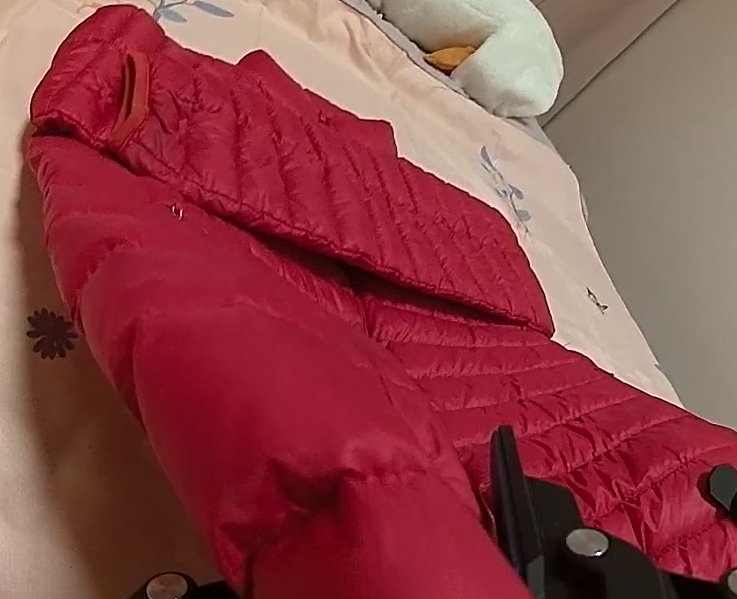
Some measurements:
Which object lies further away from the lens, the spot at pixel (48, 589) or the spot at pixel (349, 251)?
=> spot at pixel (349, 251)
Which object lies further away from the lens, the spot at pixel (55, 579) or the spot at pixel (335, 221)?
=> spot at pixel (335, 221)
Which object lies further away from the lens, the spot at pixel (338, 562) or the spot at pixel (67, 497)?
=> spot at pixel (67, 497)
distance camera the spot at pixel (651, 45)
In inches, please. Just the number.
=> 56.7
